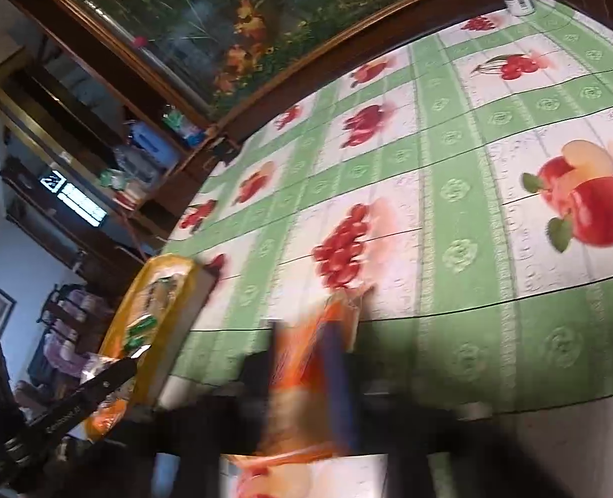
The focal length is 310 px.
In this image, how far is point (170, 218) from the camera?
2201 mm

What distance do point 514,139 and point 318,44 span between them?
45.16 inches

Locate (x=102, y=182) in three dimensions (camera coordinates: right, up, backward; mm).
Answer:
(-1444, 474, -1803)

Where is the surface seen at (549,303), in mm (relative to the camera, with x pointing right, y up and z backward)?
(121, -27, -116)

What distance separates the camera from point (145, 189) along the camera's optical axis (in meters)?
1.801

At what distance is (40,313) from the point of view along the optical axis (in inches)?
84.84

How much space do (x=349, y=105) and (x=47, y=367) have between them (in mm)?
4716

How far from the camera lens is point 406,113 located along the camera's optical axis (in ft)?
1.011

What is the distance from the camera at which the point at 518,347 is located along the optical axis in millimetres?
117

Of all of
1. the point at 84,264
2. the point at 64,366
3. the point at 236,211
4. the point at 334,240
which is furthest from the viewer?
the point at 84,264

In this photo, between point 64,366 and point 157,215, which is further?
point 64,366

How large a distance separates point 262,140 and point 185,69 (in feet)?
3.476

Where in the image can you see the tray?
(183, 305)

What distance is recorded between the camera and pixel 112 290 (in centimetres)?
387.9

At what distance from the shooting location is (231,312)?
29.9cm

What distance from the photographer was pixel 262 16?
3.230ft

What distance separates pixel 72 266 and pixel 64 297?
1.805 m

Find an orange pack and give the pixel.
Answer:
(307, 355)

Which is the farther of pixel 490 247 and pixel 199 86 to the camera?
pixel 199 86
